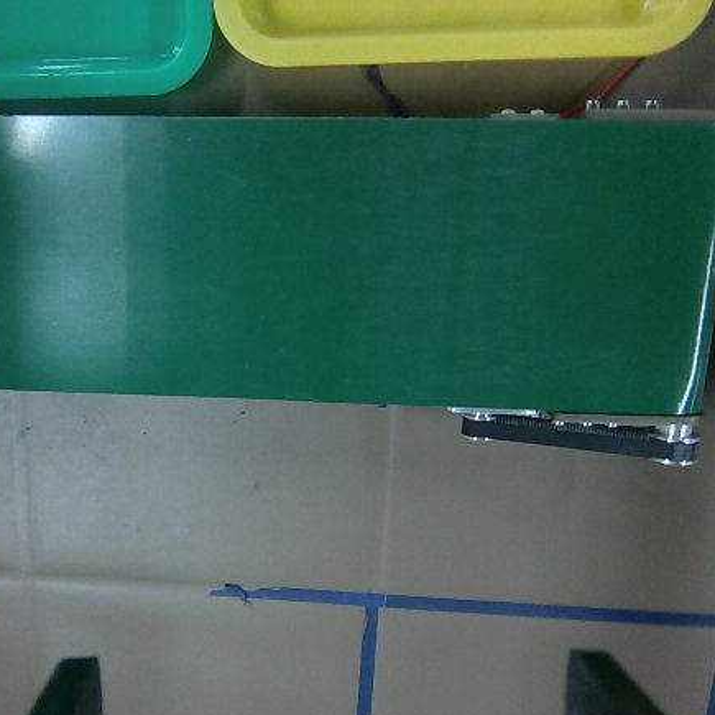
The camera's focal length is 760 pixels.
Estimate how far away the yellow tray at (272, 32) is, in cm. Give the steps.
Real size ≈ 24.5 cm
Opposite edges: (224, 32), (691, 32)
Apparent size = 691 − 224 = 467 px
Depth = focal length × real size / apparent size = 760 × 24.5 / 467 = 39.9 cm
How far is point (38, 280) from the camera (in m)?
0.41
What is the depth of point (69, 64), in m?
0.45
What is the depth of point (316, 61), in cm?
41.2
